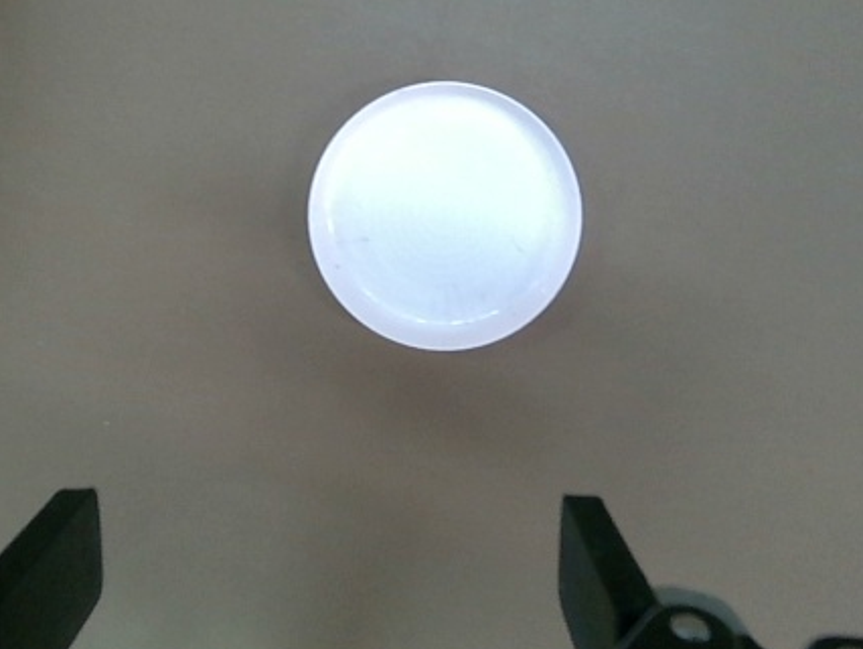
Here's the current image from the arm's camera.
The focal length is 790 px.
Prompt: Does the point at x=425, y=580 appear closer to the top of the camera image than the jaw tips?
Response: no

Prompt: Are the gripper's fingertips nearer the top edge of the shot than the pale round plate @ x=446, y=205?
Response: no

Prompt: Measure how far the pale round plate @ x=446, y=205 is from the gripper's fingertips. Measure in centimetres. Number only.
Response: 39.5

